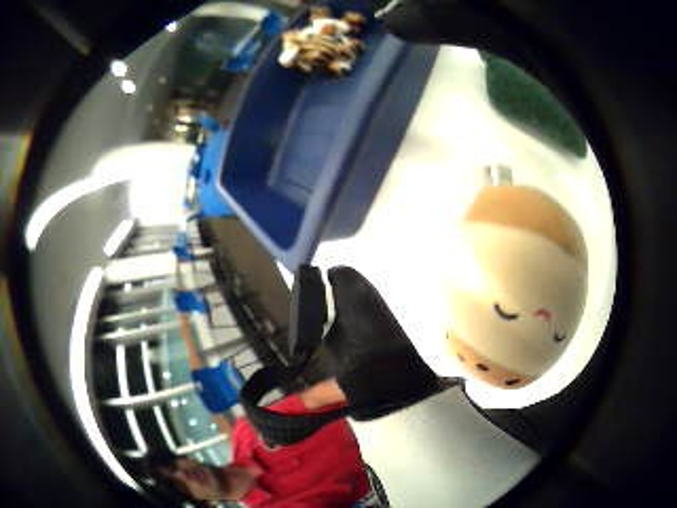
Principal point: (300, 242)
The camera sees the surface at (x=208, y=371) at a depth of 0.918m.
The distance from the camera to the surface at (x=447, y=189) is 0.117m.
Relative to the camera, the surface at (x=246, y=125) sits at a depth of 0.213m.
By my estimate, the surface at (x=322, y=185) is 0.111m from the camera.
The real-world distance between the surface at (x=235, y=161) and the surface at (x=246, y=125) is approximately 0.060m.
